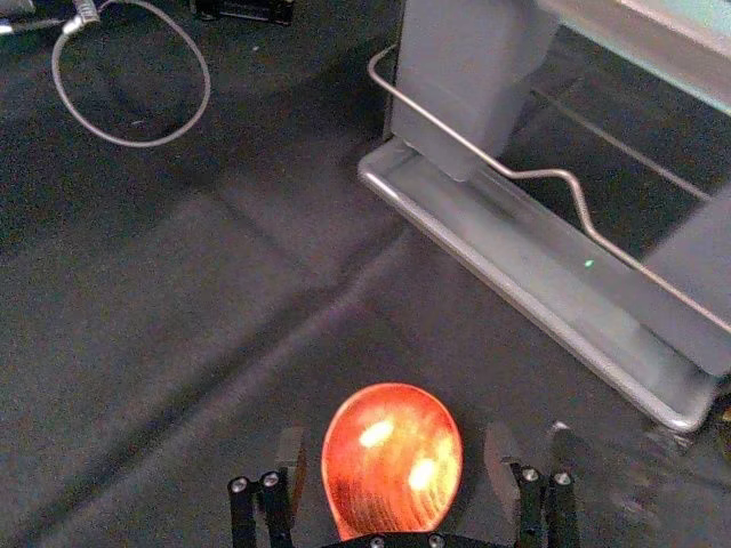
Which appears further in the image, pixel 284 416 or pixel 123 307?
pixel 123 307

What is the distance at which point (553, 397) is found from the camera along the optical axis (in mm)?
237

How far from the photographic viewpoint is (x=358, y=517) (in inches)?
7.39

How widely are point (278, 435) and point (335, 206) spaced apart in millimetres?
145

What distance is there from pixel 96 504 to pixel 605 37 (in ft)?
0.91

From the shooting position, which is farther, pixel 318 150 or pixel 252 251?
pixel 318 150

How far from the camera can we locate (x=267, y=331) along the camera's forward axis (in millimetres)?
249

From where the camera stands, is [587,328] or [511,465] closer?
[511,465]

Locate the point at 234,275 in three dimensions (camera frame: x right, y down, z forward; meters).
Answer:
(-0.076, 0.000, 0.263)

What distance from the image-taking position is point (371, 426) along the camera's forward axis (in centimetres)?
20.2

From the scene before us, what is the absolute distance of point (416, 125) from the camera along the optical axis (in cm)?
24.5

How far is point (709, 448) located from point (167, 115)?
1.279 feet

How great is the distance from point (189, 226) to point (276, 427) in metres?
0.14

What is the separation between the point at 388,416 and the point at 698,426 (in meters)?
0.17

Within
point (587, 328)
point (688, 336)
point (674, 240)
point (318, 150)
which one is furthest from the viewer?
point (318, 150)

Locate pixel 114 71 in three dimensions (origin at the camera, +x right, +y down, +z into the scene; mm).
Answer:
(-189, -154, 337)

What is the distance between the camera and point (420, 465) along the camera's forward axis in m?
0.20

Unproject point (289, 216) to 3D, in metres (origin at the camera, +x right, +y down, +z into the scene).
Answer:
(-0.047, -0.037, 0.286)

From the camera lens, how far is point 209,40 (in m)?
0.36

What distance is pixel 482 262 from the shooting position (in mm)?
258

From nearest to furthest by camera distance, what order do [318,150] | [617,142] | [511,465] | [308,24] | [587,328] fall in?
[511,465]
[587,328]
[318,150]
[617,142]
[308,24]

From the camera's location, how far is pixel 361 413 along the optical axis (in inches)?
8.00

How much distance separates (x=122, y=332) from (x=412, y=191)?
19.0 cm
